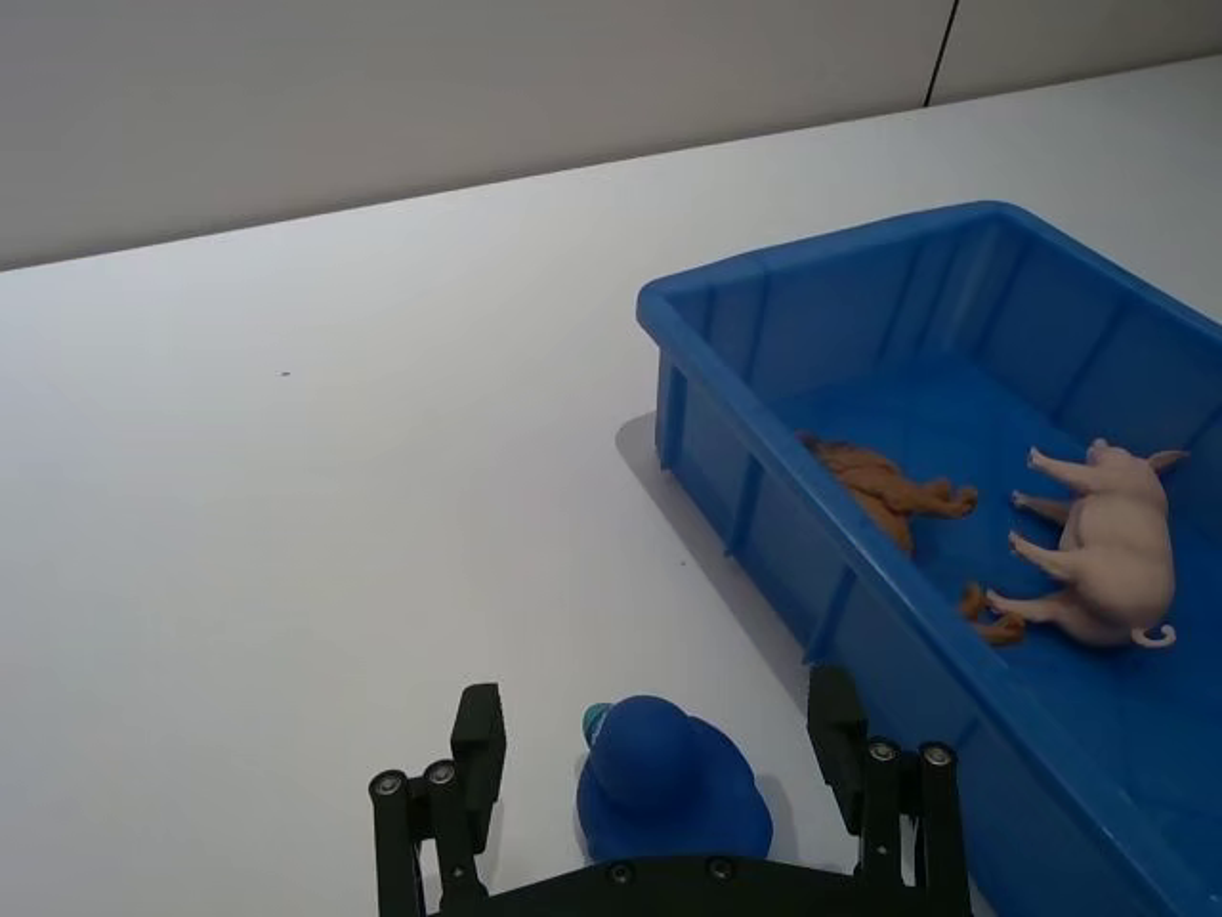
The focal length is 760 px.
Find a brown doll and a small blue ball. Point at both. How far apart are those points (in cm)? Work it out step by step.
Brown doll: pixel (879, 488), depth ≈ 23.5 cm
Small blue ball: pixel (669, 784), depth ≈ 16.7 cm
Offset across the image ≈ 9.4 cm
Depth offset = 23.5 - 16.7 = 6.8 cm
Distance = sqrt(offset across the image^2 + depth offset^2) = sqrt(9.4^2 + 6.8^2) = 11.6 cm
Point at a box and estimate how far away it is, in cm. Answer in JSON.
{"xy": [821, 258], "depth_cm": 27.1}
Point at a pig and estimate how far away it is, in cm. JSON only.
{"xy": [1108, 545], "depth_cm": 23.2}
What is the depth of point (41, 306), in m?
0.34
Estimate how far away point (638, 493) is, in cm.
28.3
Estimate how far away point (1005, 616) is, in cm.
24.1
